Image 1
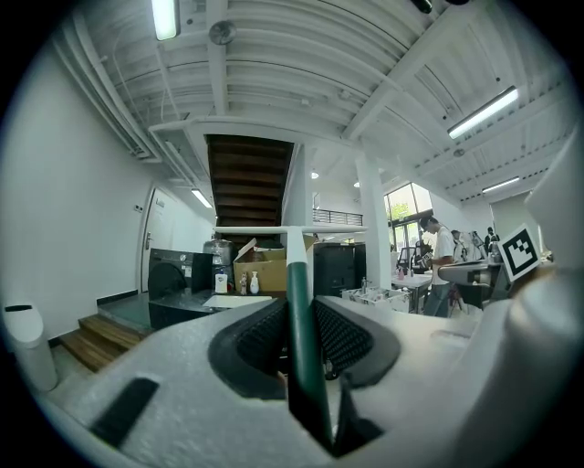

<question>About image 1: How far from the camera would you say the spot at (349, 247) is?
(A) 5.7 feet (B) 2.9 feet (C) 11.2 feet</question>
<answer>(A)</answer>
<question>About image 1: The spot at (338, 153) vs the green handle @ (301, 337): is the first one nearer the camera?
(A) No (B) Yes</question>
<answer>(A)</answer>
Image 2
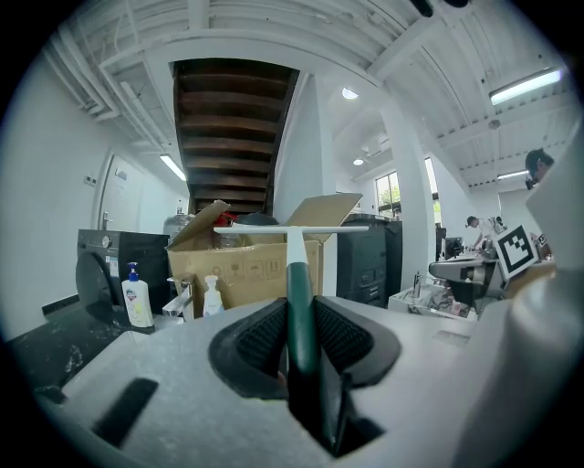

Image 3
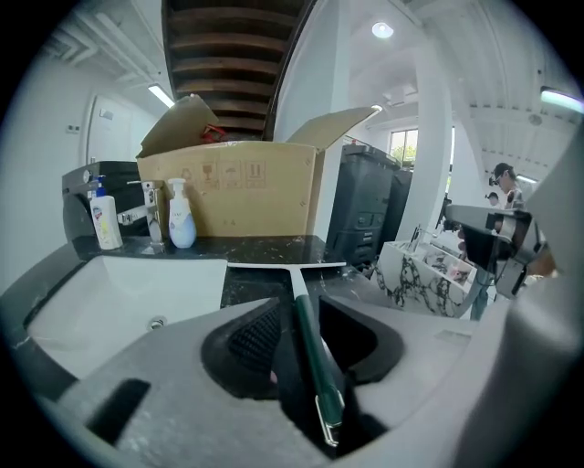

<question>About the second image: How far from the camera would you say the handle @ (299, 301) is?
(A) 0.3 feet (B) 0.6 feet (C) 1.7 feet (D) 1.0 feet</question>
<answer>(A)</answer>
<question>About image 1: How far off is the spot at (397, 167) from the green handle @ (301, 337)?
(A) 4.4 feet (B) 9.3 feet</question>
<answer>(B)</answer>
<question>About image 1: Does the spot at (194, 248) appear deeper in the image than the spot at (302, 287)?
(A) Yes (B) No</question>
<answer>(A)</answer>
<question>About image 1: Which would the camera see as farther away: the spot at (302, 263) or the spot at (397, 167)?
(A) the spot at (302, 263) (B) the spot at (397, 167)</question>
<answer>(B)</answer>
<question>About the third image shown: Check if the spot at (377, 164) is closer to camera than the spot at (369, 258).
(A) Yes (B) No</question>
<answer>(A)</answer>
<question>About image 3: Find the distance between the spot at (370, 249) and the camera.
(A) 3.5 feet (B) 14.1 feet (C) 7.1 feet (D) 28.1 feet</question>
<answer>(A)</answer>
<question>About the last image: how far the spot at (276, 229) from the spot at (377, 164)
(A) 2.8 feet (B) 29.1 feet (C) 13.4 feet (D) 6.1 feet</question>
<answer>(A)</answer>
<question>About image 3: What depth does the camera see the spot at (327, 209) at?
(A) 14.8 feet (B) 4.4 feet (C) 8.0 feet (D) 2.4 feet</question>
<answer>(D)</answer>
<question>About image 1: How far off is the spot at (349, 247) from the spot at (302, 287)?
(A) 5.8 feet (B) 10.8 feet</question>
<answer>(A)</answer>
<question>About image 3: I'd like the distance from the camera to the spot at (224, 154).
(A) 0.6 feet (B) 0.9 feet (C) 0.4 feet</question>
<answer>(B)</answer>
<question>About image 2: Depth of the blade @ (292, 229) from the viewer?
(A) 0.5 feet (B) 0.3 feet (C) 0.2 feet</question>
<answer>(A)</answer>
